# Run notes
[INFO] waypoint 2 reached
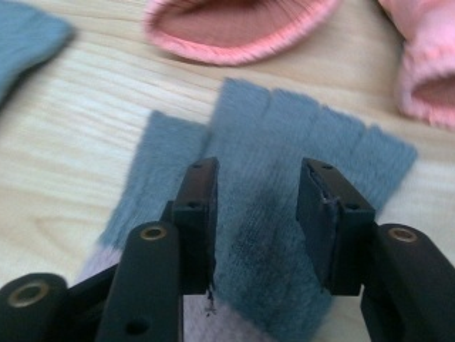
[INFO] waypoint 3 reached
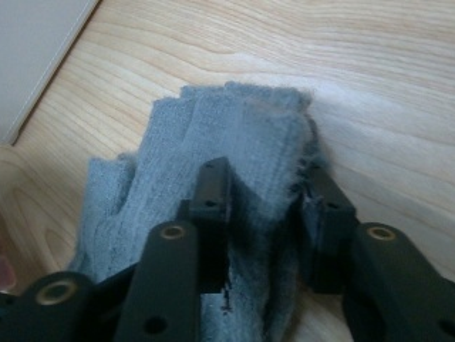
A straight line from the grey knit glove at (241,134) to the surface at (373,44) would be 6.4 centimeters long.
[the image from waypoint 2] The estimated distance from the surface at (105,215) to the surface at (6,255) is 4.5 centimeters.
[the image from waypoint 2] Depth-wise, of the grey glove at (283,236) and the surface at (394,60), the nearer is the grey glove at (283,236).
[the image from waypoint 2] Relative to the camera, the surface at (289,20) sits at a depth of 15.1 centimeters.
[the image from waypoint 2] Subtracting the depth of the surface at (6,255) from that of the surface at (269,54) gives 3.9 centimeters.
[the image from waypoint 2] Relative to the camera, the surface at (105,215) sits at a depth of 13.8 centimeters.
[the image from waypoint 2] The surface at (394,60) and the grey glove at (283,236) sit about 12.7 centimeters from each other.
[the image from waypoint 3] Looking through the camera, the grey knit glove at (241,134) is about 9.9 centimeters away.
